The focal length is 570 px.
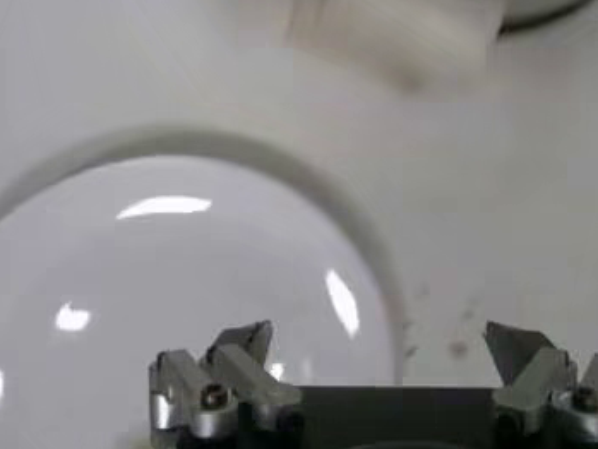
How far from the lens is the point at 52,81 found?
405mm

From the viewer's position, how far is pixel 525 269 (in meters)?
0.47

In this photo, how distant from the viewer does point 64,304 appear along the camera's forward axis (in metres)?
0.40

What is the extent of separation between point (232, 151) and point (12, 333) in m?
0.19

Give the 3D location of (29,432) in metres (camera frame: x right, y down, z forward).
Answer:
(-0.179, 0.139, 0.403)

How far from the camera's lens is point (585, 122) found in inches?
18.64

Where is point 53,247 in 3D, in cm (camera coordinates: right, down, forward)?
(-16.1, 1.5, 39.5)

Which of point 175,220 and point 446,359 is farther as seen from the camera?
point 446,359

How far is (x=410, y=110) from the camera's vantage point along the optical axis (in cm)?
44.7

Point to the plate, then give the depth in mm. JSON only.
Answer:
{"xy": [141, 295], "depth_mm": 412}

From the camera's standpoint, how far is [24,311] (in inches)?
15.63

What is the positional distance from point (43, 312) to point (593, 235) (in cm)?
43.9

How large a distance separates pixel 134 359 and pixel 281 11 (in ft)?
0.90

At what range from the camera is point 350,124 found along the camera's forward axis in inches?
17.29

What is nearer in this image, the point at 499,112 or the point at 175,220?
the point at 175,220

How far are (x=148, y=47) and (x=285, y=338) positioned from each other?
23.3 cm

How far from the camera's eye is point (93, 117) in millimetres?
409

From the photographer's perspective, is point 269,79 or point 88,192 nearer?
point 88,192
